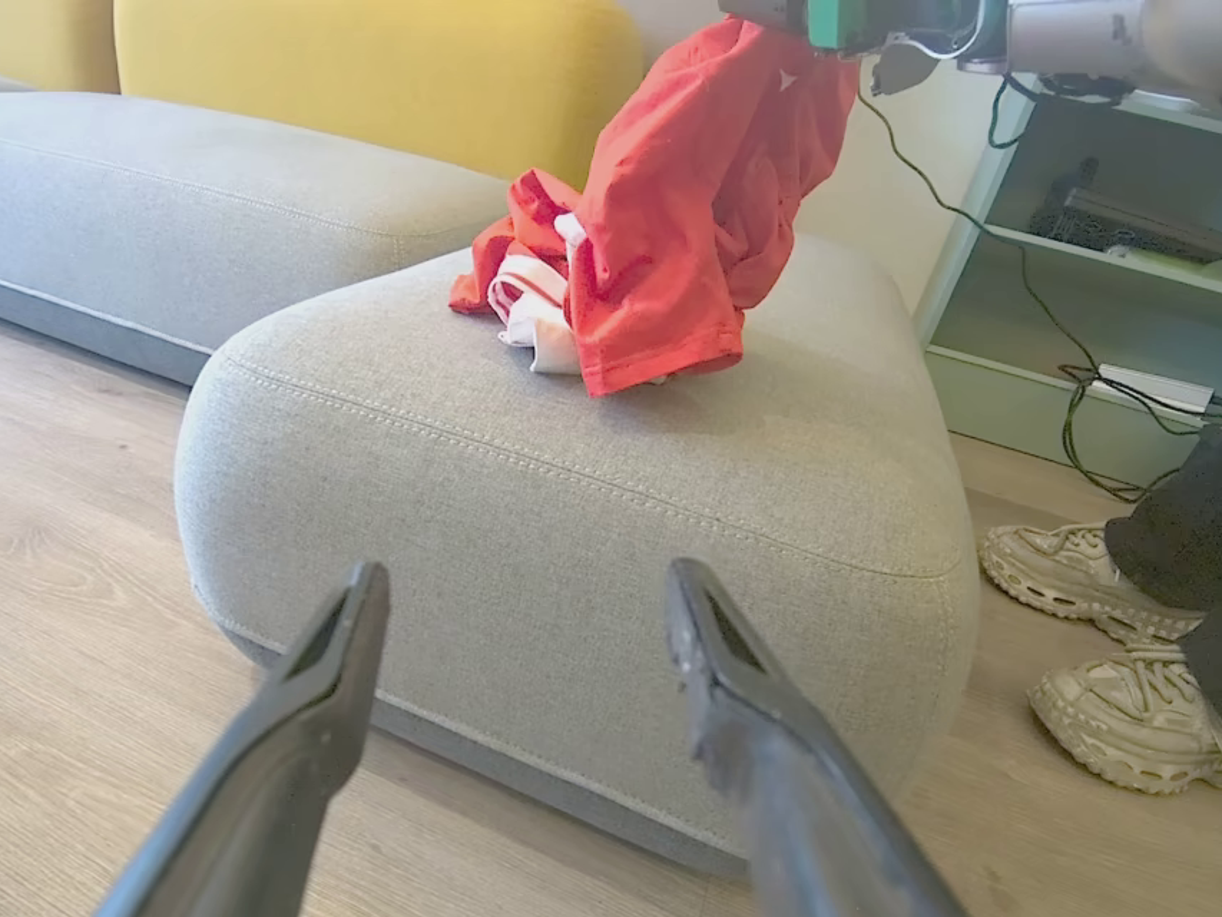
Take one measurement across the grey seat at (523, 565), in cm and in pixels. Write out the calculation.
Real span ≈ 56.1 cm
Edge pixels: (193, 582), (972, 543)
Apparent span = √((972 − 193)² + (582 − 543)²) = 780 px
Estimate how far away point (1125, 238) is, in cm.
126.8
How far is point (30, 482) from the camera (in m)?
0.872
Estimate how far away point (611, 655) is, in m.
0.432
